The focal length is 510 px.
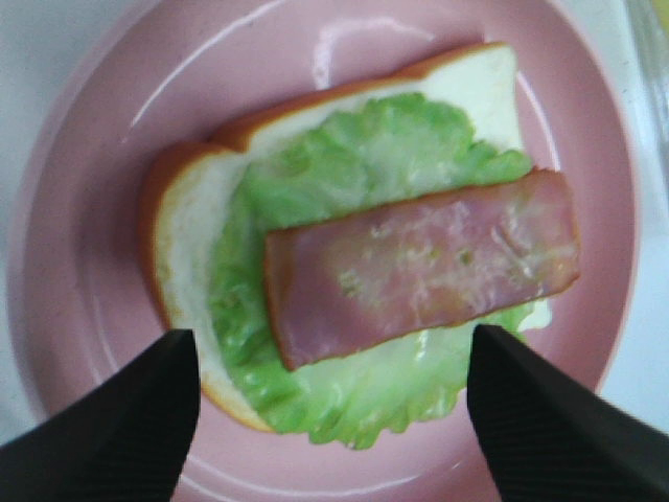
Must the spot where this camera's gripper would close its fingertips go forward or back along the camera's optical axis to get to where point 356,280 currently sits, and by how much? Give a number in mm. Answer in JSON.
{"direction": "forward", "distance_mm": 25}

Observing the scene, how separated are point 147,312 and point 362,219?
6.9cm

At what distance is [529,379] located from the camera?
9.2 cm

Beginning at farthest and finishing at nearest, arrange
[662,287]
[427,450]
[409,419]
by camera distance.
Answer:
[662,287] > [427,450] > [409,419]

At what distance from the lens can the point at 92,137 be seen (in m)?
0.131

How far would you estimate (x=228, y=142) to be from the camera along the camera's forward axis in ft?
0.462

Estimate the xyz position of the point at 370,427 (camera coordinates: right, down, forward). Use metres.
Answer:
(0.012, 0.064, 0.167)

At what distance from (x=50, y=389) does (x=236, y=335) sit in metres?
0.047

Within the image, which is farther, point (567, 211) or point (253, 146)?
point (567, 211)

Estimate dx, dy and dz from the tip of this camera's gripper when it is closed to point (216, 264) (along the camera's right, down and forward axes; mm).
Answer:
(-31, -22, 16)

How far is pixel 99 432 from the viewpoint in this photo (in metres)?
0.076

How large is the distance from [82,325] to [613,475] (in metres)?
0.127

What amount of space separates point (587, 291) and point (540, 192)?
61mm

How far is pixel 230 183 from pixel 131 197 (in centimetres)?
3.0

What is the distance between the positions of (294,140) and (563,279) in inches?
4.37

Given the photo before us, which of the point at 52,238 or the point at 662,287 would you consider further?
the point at 662,287

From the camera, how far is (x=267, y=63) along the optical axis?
0.504 ft

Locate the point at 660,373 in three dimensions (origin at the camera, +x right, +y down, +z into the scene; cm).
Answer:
(17.6, 7.8, 28.0)

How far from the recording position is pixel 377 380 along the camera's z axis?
6.43 inches

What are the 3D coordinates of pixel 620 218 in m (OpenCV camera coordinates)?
(0.111, -0.004, 0.201)

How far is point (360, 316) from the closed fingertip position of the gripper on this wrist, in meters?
0.030

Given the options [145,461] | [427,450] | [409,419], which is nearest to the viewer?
[145,461]

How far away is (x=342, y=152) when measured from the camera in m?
0.144

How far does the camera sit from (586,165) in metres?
0.201

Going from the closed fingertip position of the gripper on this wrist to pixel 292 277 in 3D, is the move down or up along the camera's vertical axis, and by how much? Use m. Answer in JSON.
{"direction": "up", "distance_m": 0.018}

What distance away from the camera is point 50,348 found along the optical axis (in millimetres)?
129

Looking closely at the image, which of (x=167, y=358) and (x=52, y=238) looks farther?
(x=52, y=238)
